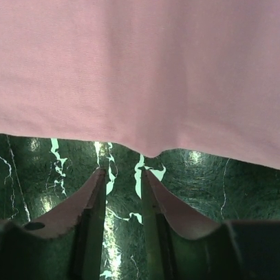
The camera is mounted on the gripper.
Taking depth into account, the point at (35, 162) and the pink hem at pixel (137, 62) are 4.7in apart.
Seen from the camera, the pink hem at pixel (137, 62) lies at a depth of 6.5in.
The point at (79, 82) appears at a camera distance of 7.0in.
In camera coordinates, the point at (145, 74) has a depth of 6.6in.
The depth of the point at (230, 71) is 6.2in.
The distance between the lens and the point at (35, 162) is 8.6in.
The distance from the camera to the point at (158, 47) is 6.3in.
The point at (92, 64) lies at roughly 6.8in from the camera.
